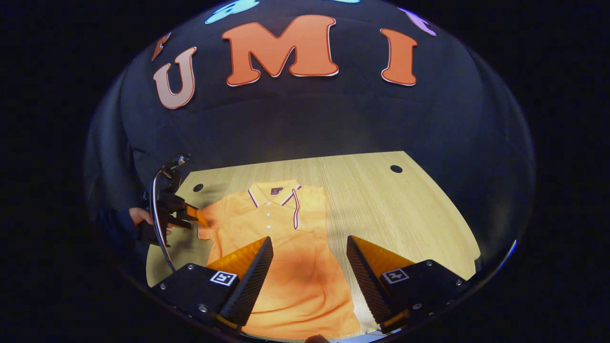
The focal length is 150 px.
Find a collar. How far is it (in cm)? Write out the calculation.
Position in the image: (259, 191)
Opposite edges: (249, 195), (292, 192)
Span in pixels = sqrt((292 - 249)^2 + (195 - 192)^2) = 43 px
Physical span ≈ 13.9 cm
Distance from the camera = focal length * physical span / span in pixels = 150 * 13.9 / 43 = 48.5 cm
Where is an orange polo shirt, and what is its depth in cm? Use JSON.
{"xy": [310, 289], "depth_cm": 22.9}
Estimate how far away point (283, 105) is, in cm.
45.2
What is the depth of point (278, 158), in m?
0.630
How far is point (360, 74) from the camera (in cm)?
36.2
